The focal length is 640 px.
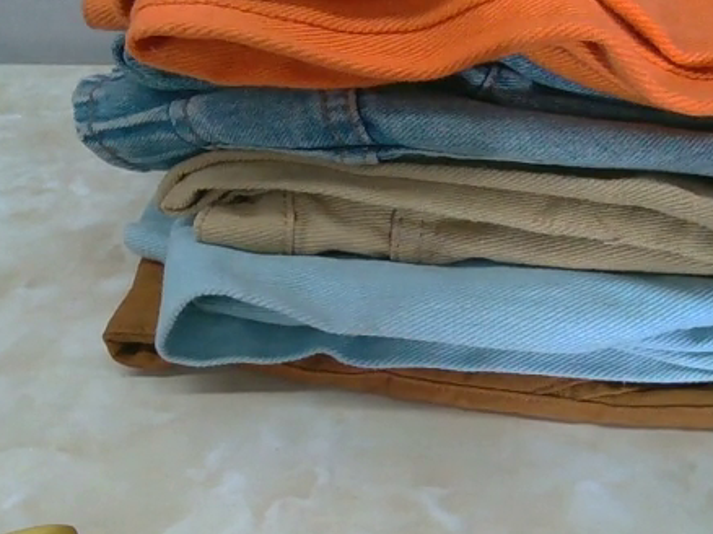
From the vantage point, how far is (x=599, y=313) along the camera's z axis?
0.191 m

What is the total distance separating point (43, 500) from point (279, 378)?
0.271ft

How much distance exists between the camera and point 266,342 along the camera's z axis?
8.50 inches

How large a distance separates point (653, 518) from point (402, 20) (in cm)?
16.4

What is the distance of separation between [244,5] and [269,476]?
0.447 feet

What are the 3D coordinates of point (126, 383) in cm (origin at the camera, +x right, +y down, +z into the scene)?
(-8.1, 4.2, 23.0)

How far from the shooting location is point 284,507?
0.192 metres

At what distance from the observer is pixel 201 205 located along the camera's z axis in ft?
0.734

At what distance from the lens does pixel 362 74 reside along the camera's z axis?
175mm

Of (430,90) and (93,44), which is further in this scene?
(93,44)

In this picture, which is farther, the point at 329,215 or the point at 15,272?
the point at 15,272

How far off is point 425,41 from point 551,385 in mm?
116

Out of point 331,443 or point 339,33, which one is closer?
point 339,33

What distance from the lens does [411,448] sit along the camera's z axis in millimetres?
207

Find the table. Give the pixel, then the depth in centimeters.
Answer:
(367,490), 19.6 centimeters

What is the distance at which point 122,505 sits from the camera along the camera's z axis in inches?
7.59

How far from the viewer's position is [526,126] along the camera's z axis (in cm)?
17.9

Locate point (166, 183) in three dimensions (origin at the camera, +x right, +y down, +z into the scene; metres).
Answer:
(-0.065, -0.029, 0.230)
